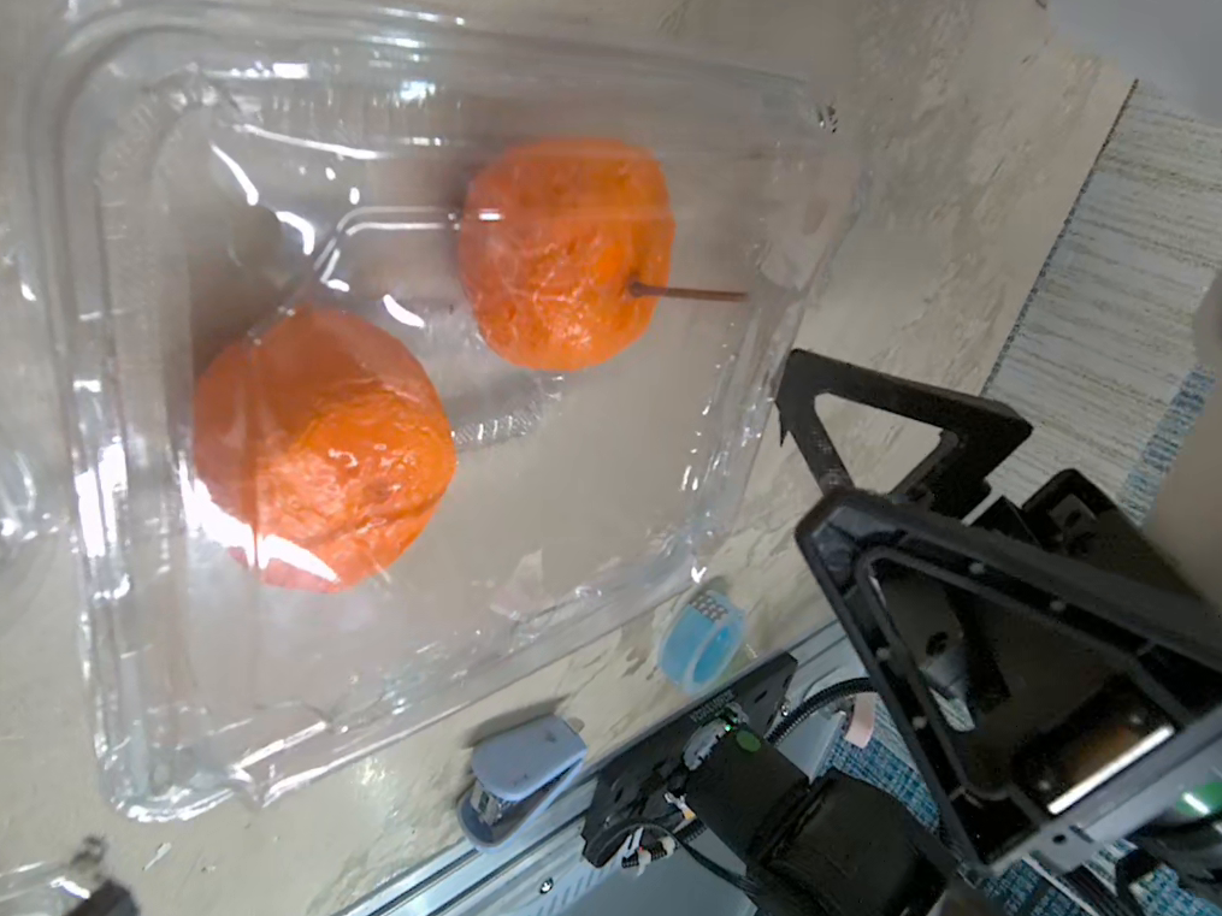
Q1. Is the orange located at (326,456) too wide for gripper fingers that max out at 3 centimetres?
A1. Yep.

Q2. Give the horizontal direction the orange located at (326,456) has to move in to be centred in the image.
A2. Right.

